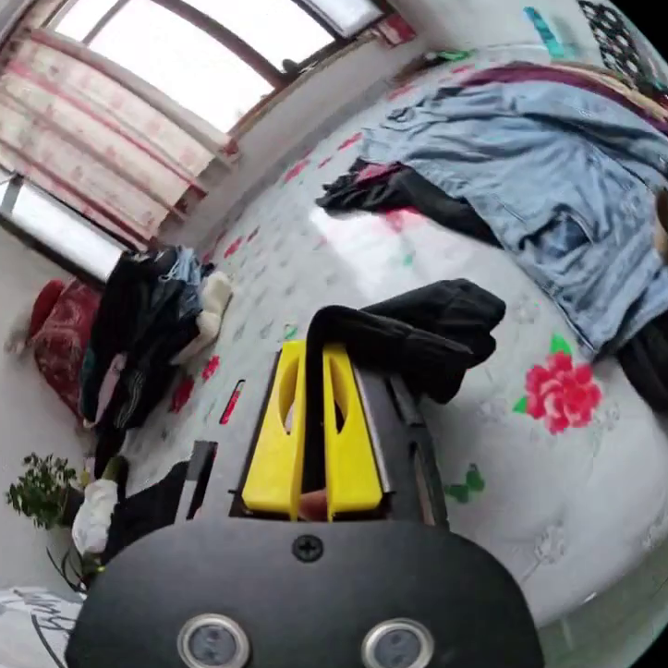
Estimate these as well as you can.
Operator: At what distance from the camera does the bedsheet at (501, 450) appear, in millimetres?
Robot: about 207 millimetres
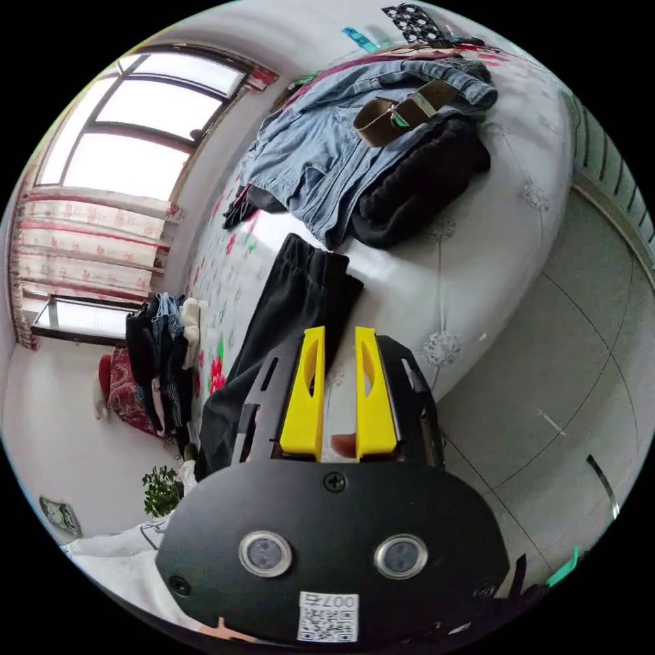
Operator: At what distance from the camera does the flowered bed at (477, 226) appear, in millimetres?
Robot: about 127 millimetres
